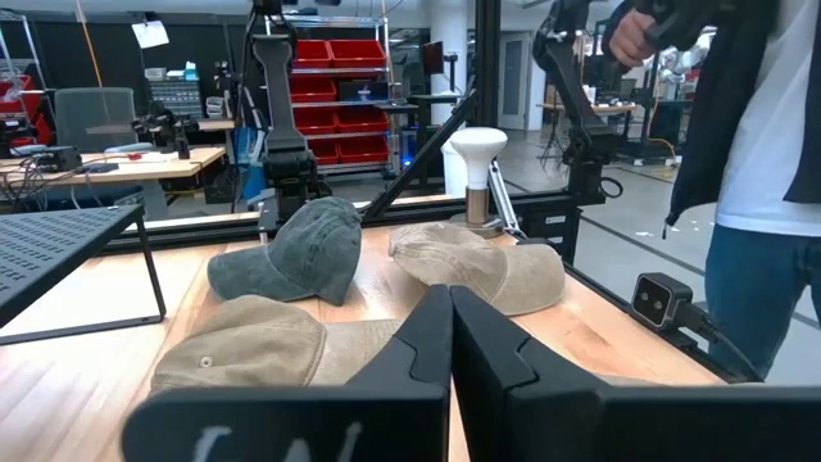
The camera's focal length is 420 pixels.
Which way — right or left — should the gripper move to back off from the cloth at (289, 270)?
right
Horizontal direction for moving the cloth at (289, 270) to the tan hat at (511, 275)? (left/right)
right
